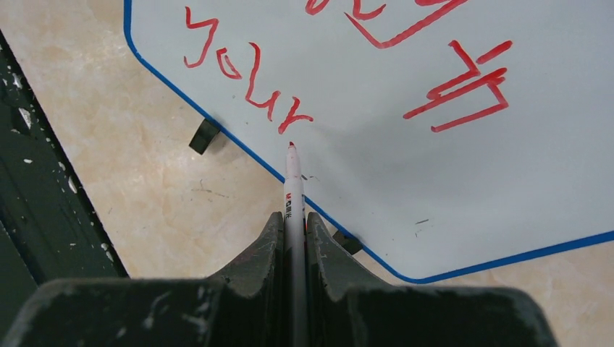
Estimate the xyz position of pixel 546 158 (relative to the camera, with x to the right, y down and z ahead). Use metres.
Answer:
(0.113, -0.008, 0.146)

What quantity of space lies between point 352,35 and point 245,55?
0.071m

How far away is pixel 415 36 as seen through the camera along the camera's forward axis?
0.138m

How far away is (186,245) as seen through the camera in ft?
0.901

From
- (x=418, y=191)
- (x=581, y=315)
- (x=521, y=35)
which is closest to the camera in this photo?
(x=521, y=35)

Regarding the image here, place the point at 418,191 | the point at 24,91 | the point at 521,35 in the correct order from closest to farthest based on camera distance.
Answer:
the point at 521,35 < the point at 418,191 < the point at 24,91

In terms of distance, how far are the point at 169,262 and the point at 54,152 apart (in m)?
0.133

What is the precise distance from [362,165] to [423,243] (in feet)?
0.249

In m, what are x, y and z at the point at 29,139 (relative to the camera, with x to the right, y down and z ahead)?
(-0.231, -0.030, 0.257)

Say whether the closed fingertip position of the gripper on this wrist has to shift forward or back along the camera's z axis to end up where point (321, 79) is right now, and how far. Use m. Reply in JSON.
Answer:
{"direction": "forward", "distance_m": 0.025}

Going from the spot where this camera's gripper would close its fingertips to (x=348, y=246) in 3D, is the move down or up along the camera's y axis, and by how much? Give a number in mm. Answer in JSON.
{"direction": "down", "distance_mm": 37}

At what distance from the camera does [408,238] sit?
0.228m

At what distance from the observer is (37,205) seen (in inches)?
10.26

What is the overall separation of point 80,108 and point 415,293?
1.020ft

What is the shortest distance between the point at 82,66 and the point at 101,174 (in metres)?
0.091

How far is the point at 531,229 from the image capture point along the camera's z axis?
0.175m

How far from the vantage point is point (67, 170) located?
0.262 m

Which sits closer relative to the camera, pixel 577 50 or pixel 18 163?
pixel 577 50

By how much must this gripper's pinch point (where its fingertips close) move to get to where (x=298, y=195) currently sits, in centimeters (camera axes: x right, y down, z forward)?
(0.0, -1.1, 0.1)

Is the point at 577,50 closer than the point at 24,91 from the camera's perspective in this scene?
Yes

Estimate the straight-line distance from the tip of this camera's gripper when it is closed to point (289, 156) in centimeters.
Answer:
4.0

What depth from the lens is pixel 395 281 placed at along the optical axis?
0.948ft

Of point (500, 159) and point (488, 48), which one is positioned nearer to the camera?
point (488, 48)

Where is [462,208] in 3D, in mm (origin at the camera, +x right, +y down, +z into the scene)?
(93, 20, 187)

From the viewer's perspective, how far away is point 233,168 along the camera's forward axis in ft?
0.896

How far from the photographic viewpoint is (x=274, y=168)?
0.808 feet

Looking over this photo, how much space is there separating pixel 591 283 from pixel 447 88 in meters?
0.308
